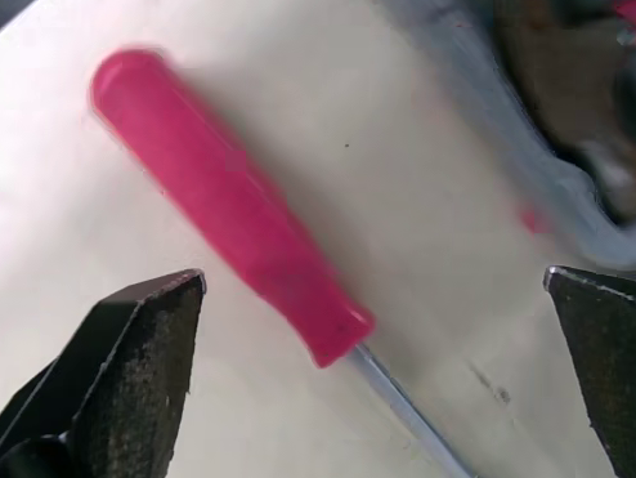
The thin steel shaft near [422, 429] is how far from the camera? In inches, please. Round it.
~5in.

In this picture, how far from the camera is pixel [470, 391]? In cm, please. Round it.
~13cm.

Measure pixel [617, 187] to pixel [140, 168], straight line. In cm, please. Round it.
~11cm.

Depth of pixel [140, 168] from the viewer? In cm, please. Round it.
~12cm.

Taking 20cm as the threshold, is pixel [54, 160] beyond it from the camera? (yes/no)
No.

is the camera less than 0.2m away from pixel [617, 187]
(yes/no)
Yes.

